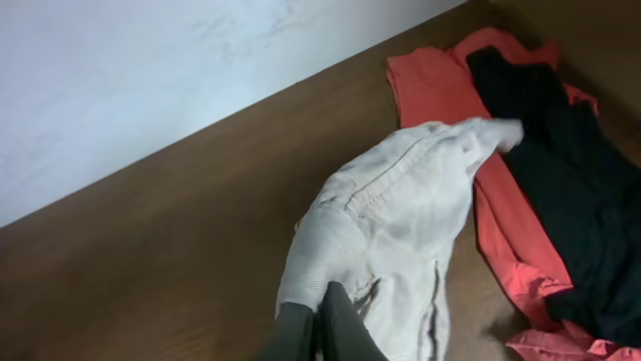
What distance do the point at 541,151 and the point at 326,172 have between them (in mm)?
336

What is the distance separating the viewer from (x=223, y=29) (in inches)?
21.18

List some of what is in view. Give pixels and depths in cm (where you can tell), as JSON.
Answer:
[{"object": "shorts", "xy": [401, 202]}, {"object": "red garment", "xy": [431, 80], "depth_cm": 60.9}, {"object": "black garment", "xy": [546, 150], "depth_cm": 47.9}]

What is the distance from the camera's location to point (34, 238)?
0.66 metres

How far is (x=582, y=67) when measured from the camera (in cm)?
55.5

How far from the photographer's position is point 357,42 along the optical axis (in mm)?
674

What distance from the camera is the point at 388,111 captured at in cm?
61.5

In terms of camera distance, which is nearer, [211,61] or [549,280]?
[549,280]

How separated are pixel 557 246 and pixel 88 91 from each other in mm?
748

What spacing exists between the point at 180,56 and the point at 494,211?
560 millimetres

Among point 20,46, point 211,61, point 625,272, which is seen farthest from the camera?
point 211,61

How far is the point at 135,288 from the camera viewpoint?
1.845 ft

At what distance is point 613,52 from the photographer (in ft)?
1.66

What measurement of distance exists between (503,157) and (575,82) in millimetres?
212

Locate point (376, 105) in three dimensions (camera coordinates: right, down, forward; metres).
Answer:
(0.113, -0.142, 0.627)

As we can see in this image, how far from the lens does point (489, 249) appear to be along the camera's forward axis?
468 mm

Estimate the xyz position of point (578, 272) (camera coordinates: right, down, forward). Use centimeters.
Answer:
(33.7, 12.0, 41.6)

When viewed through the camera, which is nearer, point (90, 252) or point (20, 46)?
point (20, 46)
